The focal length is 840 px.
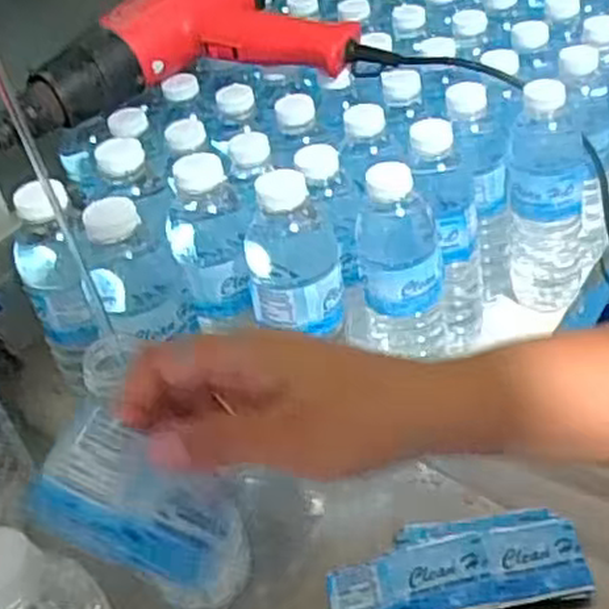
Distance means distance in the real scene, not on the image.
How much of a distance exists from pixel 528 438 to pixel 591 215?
0.442 metres

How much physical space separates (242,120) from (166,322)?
240 mm

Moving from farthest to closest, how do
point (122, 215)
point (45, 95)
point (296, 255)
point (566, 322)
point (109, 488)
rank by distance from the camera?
point (566, 322)
point (45, 95)
point (296, 255)
point (122, 215)
point (109, 488)

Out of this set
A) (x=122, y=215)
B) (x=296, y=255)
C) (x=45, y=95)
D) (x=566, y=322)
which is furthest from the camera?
(x=566, y=322)

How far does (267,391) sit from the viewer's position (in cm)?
32.2

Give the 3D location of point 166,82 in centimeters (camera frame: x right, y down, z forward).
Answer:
(-11.8, -19.0, 71.6)

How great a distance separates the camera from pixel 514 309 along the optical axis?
73.1 centimetres

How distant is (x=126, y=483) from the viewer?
1.092 ft

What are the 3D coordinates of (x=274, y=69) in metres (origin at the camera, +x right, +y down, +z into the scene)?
(-0.026, -0.201, 0.710)

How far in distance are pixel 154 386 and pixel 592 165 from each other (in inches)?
19.15

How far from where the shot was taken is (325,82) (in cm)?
69.1

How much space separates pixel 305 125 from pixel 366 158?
5.6 cm

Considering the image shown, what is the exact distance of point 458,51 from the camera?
29.01 inches

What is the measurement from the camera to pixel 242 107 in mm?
696

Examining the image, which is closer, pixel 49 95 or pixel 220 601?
pixel 220 601

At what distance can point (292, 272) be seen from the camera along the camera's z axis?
0.592 metres

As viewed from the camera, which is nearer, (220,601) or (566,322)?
(220,601)

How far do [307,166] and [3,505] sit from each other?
0.995 feet

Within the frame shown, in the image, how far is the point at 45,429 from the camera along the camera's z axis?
75.5 centimetres

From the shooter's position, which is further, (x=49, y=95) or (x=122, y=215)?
(x=49, y=95)

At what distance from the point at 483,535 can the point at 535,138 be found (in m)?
0.322

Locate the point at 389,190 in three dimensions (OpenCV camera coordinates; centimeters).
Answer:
(5.8, -7.8, 56.4)

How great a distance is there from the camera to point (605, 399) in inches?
13.70
